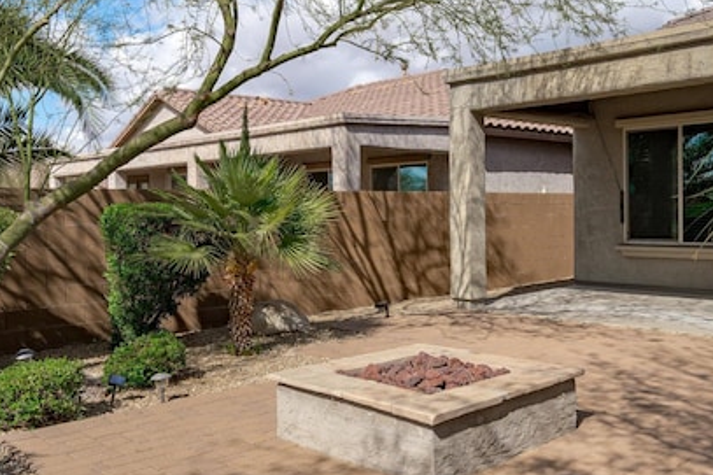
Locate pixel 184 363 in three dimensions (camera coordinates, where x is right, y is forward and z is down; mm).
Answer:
(-1694, 7560, 1248)

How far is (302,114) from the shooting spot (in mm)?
22472

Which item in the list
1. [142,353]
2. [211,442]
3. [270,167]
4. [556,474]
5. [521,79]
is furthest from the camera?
[521,79]

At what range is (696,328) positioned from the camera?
917 centimetres

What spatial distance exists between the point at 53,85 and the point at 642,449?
22.3 ft

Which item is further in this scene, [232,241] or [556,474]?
[232,241]

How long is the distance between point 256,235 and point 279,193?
2.14 feet

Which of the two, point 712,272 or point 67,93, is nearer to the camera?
point 67,93

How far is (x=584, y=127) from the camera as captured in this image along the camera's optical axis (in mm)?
13364

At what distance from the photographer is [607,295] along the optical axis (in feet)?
39.9

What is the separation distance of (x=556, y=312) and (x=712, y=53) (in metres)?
4.29

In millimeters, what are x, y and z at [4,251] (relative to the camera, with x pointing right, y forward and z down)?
(-3195, 7017, 121)

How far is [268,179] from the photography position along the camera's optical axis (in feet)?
27.7

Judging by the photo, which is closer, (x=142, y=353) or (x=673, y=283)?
(x=142, y=353)

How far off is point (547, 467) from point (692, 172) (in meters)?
8.73

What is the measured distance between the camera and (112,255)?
27.5ft

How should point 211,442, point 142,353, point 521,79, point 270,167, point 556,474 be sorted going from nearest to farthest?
point 556,474 → point 211,442 → point 142,353 → point 270,167 → point 521,79

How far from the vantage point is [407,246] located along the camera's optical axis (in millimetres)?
13122

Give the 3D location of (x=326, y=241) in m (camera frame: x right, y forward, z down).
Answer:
(-0.46, 11.78, 0.05)

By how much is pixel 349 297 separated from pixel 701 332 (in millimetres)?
5534

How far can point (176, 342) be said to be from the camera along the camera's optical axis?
24.7 feet

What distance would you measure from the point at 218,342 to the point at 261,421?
3.62 m

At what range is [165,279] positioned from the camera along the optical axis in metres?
8.38
